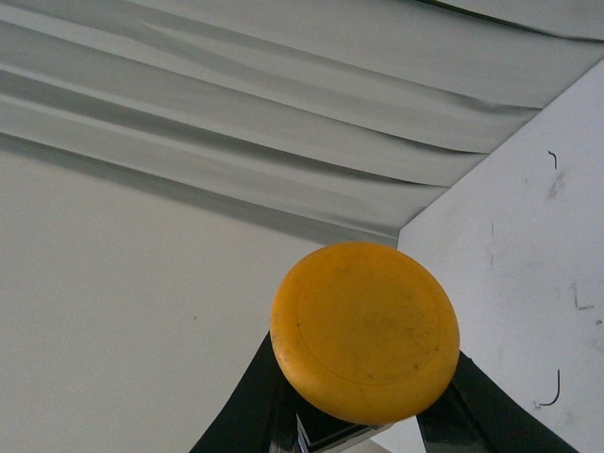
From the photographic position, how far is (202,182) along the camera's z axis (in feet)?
2.707

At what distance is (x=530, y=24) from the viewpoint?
1.184 feet

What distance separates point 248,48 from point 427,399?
464mm

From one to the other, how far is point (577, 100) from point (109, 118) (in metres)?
0.684

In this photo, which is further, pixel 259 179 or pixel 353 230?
pixel 353 230

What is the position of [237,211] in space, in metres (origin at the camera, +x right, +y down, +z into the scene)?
(-0.151, -0.044, 0.872)

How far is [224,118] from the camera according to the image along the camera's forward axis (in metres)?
0.587

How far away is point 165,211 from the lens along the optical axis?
84.5 cm

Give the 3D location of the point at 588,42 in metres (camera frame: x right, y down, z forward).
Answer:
(0.292, -0.193, 0.382)

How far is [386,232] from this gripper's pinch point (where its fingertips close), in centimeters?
83.4

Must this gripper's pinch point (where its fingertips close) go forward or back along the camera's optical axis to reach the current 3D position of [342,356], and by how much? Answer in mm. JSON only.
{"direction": "back", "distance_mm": 33}

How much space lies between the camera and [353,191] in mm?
748

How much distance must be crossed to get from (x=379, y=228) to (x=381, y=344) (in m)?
0.853

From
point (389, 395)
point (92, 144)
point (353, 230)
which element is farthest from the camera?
point (353, 230)

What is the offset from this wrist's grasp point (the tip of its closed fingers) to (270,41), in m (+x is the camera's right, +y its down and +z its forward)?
(-0.045, -0.242, 0.333)

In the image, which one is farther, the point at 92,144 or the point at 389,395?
the point at 92,144

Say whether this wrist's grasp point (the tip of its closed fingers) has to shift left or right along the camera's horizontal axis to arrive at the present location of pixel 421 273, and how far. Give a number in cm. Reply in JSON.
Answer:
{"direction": "right", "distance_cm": 1.7}

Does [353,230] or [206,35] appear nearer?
[206,35]

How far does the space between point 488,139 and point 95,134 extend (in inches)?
26.88

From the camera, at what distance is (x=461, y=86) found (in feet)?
1.471

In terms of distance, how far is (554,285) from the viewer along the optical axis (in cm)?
39.2

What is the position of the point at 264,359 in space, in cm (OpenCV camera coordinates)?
(-0.8, 2.6, 7.5)

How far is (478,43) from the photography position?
39.2cm

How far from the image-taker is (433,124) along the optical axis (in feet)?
1.726

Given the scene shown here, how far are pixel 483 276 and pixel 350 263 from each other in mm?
512

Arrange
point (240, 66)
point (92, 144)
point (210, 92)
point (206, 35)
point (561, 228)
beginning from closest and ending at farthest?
point (561, 228) → point (206, 35) → point (240, 66) → point (210, 92) → point (92, 144)

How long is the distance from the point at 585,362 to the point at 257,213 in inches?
26.47
